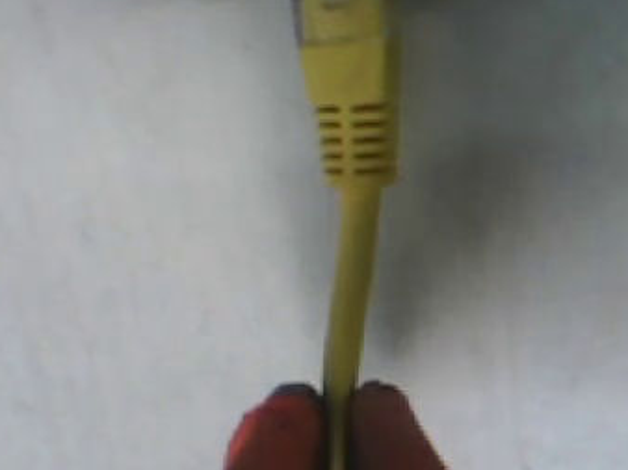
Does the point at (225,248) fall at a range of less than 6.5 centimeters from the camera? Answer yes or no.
no
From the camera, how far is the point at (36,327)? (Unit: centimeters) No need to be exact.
Relative to the camera, the point at (36,327) sits at a depth of 17 centimeters.
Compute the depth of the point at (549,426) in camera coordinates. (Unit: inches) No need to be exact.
In camera coordinates, the point at (549,426) has a depth of 5 inches.
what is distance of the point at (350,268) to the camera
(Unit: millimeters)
The point at (350,268) has a depth from the camera of 113 millimeters.
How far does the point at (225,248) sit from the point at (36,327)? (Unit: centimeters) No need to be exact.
The actual distance between the point at (36,327) and the point at (225,248) is close to 4 centimeters.
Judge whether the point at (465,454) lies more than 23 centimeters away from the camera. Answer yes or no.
no
